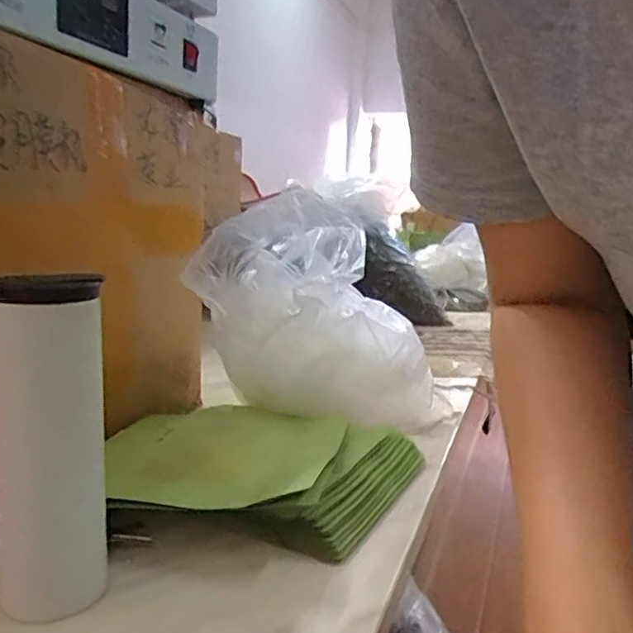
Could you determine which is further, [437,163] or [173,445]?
[173,445]

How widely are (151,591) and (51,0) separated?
0.490 metres

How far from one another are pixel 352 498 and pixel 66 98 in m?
0.437

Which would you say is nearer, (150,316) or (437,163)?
(437,163)

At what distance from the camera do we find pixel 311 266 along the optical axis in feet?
2.066

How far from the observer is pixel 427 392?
75.5 cm

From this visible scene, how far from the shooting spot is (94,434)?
0.399 meters

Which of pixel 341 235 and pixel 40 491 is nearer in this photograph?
pixel 40 491

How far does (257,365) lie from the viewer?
0.629 meters

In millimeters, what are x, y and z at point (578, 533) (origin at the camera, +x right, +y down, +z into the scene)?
(110, 91, 245)

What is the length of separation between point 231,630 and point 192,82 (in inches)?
22.95

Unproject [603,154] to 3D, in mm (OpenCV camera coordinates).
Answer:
(99, -56, 203)

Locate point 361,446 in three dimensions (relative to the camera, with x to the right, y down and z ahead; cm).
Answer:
(4.5, 13.1, 59.0)

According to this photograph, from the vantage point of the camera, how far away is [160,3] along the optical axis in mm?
634

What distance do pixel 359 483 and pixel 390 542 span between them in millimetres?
63

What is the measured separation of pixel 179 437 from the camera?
60.2cm

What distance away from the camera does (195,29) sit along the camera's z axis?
693mm

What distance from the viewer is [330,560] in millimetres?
458

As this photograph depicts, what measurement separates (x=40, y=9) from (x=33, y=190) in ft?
0.500

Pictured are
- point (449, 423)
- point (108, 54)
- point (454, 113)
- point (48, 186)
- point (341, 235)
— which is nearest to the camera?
point (454, 113)

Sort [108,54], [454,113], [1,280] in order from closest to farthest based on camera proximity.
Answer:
[454,113] < [1,280] < [108,54]

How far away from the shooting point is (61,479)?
1.282ft

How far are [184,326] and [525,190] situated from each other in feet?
1.787
